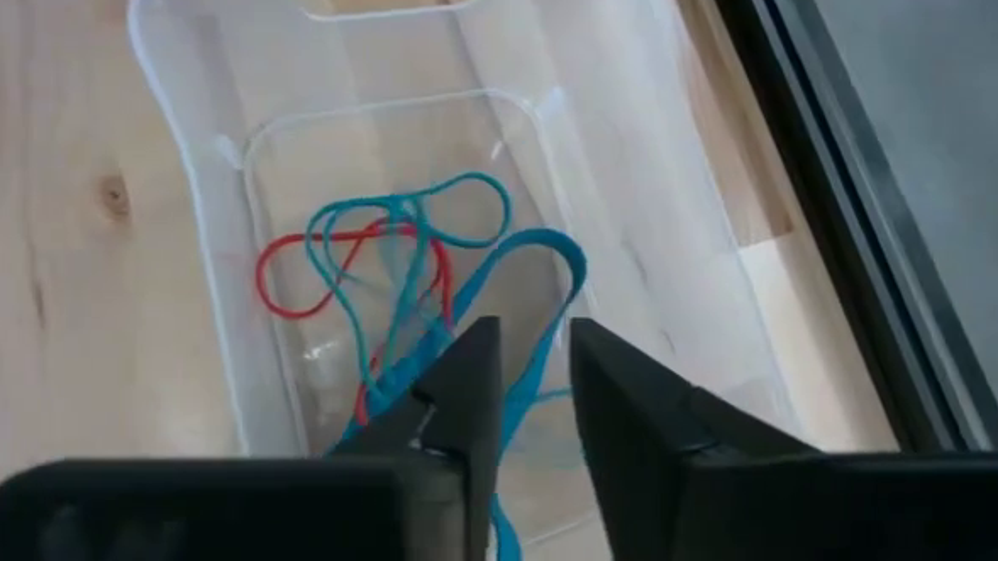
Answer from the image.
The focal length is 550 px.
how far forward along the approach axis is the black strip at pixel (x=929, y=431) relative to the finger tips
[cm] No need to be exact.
~9 centimeters
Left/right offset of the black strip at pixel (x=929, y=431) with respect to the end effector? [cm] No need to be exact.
17 centimeters right
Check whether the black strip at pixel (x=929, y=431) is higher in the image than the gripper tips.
No
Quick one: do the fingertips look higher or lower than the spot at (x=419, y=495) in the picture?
Higher
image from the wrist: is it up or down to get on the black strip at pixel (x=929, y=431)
Down
